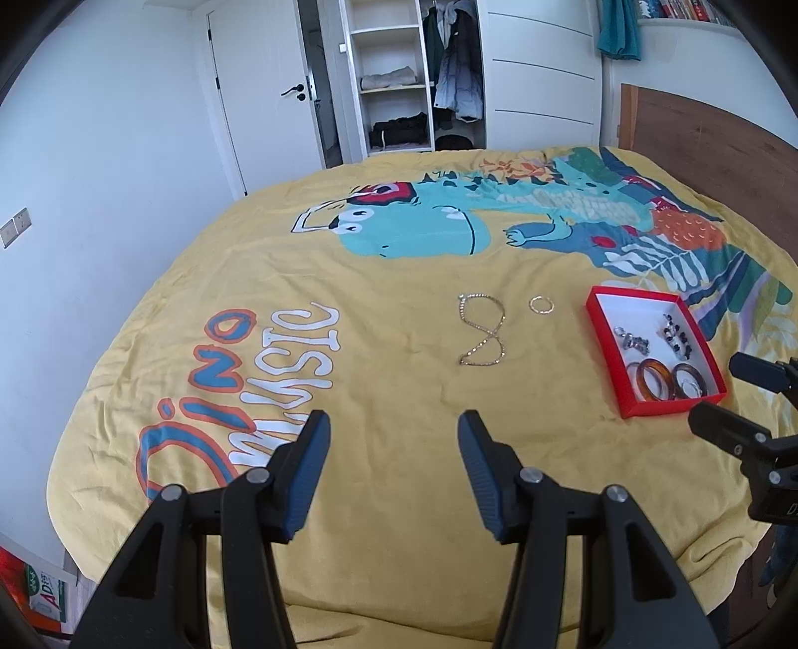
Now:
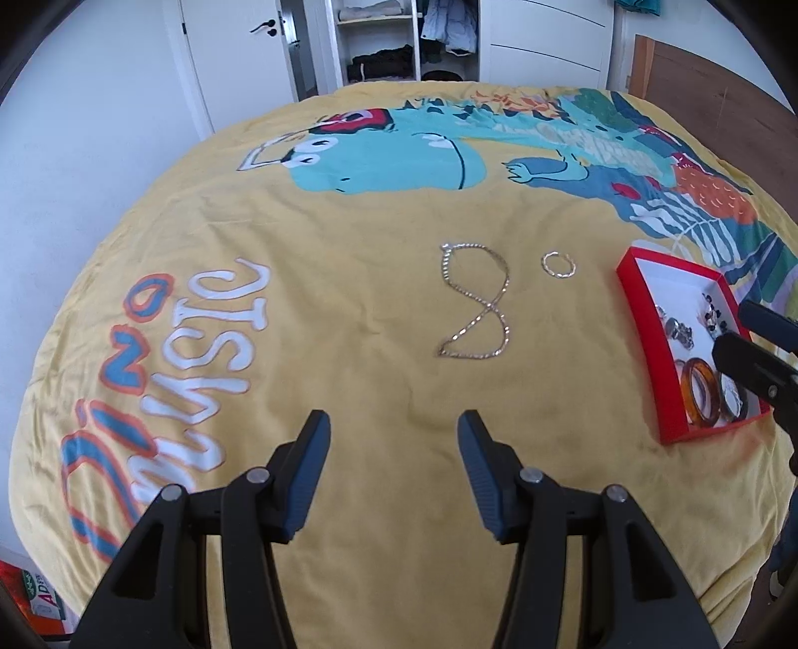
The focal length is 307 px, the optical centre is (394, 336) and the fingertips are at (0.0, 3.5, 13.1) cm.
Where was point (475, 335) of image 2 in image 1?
[482, 351]
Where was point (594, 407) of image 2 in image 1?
[564, 394]
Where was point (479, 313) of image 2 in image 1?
[484, 338]
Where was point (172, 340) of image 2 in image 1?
[263, 356]
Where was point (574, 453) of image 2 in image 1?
[549, 421]
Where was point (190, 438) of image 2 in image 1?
[289, 417]
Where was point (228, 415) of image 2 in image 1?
[318, 402]
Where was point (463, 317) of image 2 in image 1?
[474, 341]
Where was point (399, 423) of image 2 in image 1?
[436, 403]
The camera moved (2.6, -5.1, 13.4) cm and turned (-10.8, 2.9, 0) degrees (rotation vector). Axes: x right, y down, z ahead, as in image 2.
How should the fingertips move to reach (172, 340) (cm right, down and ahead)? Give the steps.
Match in image 1: (263, 356)
Lens distortion: too large to triangulate
Estimated depth ≈ 25.7 cm
Right of the camera ≈ -23.0 cm
Down from the camera ≈ 0.4 cm
From the fingertips = (right, down, depth) - fingertips = (-23.0, 0.4, 25.7) - (0.0, 3.5, 13.1) = (-23.0, -3.1, 12.6) cm
Would the fingertips close on that exact spot? no
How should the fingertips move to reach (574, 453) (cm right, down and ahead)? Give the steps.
Match in image 1: (549, 421)
Lens distortion: too large to triangulate
Estimated depth ≈ 18.3 cm
Right of the camera ≈ 13.0 cm
Down from the camera ≈ 8.5 cm
From the fingertips = (right, down, depth) - fingertips = (13.0, 8.5, 18.3) - (0.0, 3.5, 13.1) = (13.0, 5.0, 5.2) cm
Would the fingertips close on that exact spot? no
